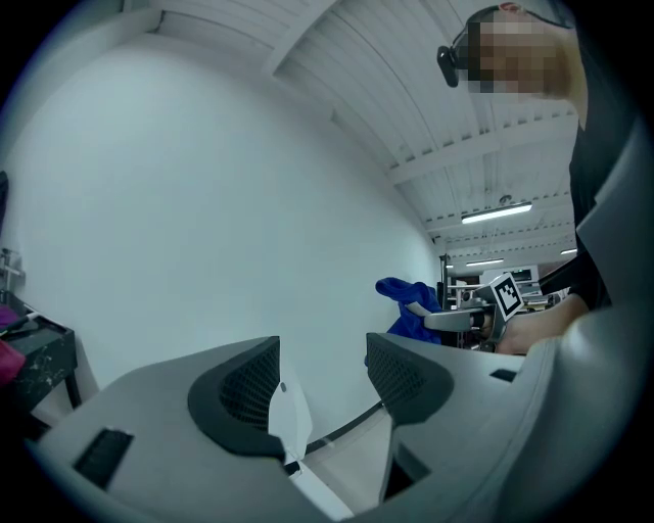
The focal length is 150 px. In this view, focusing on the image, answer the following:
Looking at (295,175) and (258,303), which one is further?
(295,175)

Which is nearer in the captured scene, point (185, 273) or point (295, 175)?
point (185, 273)

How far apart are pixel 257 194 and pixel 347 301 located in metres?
0.70

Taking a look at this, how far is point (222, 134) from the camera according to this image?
52.3 centimetres

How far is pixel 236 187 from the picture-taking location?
1.854 ft

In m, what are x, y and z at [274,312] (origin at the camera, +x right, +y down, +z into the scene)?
(-0.209, 0.208, 0.570)

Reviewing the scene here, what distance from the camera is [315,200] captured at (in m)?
0.82

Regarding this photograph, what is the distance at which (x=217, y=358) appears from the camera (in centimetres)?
5.1

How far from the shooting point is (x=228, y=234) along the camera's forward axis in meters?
0.52

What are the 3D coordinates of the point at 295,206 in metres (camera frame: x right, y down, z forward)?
(-0.158, -0.262, 0.735)

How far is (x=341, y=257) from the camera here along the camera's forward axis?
85.7 centimetres

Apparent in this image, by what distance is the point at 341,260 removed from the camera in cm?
85.2

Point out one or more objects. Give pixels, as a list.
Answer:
- blue cloth [420, 294]

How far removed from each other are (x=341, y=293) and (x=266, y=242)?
45.9 centimetres

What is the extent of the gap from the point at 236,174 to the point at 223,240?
31.0cm

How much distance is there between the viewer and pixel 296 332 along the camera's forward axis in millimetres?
603

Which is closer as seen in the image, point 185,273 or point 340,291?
point 185,273

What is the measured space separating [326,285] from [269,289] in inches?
11.21
